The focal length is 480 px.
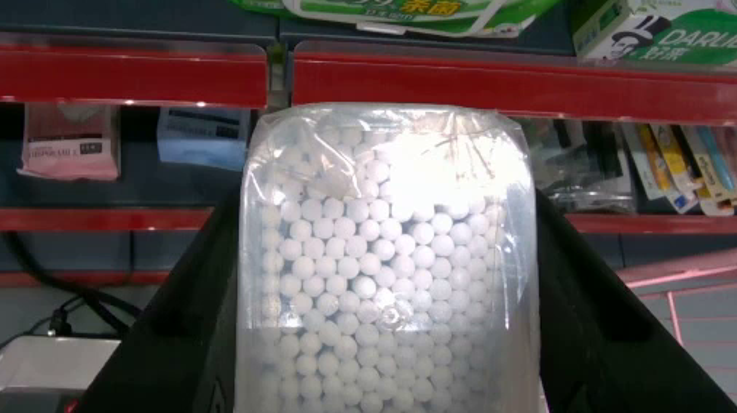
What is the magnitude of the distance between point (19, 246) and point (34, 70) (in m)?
0.896

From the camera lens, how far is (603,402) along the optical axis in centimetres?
7.6

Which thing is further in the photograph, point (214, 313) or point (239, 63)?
point (239, 63)

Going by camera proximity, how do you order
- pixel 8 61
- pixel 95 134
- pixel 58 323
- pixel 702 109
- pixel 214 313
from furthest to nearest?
pixel 58 323
pixel 95 134
pixel 702 109
pixel 8 61
pixel 214 313

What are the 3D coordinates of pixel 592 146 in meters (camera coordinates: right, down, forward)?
(0.334, -0.090, 0.734)

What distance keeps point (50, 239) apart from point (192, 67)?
916mm

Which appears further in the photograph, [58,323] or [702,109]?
[58,323]

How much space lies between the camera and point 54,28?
10.38 inches

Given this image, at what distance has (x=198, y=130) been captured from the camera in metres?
0.635

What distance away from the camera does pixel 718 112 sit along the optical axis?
1.193 feet

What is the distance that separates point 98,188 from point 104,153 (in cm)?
6.3

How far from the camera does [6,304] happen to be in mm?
1055

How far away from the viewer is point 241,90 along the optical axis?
0.298m

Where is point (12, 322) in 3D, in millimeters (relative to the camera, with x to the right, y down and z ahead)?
(-827, 269, 1053)

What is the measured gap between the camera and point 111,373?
70mm

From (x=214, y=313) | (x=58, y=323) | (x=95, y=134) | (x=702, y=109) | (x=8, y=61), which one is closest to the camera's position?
(x=214, y=313)

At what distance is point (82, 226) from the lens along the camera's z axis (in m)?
0.674

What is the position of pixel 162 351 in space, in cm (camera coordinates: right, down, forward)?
(-3.3, 2.3, 7.4)

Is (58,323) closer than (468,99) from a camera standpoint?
No

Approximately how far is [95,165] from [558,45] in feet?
1.866

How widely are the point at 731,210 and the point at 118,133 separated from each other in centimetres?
94.2

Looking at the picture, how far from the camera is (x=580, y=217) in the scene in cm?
75.7

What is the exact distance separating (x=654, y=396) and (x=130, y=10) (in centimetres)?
30.8
